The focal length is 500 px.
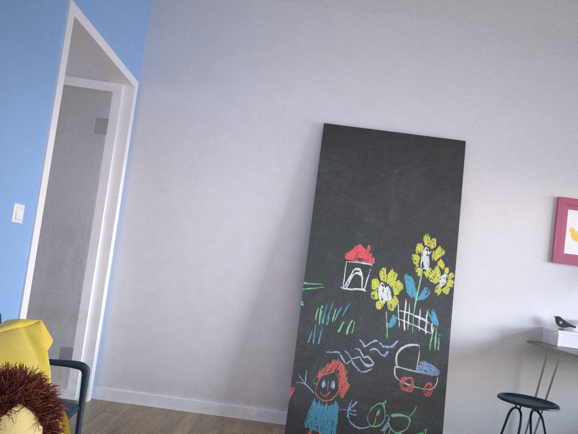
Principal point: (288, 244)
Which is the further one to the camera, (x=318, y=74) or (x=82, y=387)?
(x=318, y=74)

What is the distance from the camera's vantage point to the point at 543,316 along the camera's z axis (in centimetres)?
330

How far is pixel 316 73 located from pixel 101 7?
1.40 m

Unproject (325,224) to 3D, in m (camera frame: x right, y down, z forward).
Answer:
(0.24, -0.13, 3.25)

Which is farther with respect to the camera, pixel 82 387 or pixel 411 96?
pixel 411 96

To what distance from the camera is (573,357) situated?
3.29 meters

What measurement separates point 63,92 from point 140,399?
2071 mm

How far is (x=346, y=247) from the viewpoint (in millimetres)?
3229

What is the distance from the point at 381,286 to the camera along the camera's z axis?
10.5 feet

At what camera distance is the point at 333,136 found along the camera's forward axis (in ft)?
11.0

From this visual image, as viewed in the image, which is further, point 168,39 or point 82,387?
point 168,39

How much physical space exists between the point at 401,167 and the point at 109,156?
1.92 metres

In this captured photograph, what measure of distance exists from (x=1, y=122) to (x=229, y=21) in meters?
1.95

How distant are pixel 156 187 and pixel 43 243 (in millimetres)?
800

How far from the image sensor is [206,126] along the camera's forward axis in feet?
11.1

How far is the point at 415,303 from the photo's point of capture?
10.4 ft

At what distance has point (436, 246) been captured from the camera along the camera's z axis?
3232 mm

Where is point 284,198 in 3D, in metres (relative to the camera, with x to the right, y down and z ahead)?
(-0.03, -0.31, 3.36)

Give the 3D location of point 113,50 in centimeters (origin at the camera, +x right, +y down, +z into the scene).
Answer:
(-103, -113, 292)

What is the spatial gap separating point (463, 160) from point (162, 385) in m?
2.49

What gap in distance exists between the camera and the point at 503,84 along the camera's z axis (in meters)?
3.40
